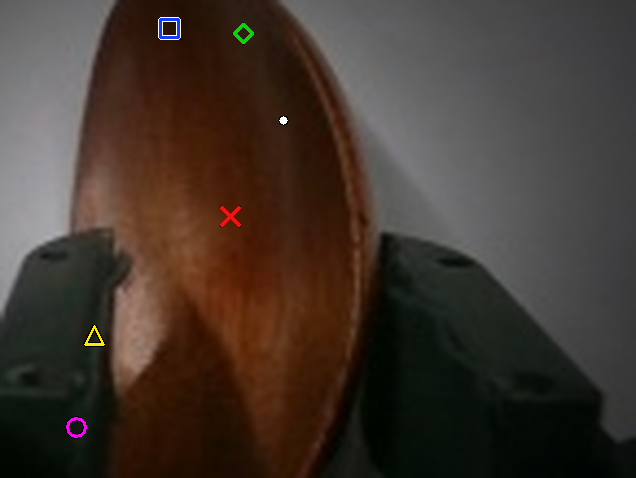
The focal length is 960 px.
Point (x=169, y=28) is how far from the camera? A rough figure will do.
Close to 0.10 m.
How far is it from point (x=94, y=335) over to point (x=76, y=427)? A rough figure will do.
I'd say 0.01 m.
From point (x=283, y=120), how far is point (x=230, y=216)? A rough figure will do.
Around 0.01 m, point to point.
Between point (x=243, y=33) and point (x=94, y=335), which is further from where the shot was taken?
The more distant is point (x=243, y=33).
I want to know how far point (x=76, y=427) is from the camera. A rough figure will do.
It's about 0.07 m away.
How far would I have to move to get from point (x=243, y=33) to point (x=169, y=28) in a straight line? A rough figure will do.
Roughly 0.01 m.
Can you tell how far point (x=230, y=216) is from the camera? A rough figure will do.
Maybe 0.09 m.
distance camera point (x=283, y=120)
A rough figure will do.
That's 0.09 m.
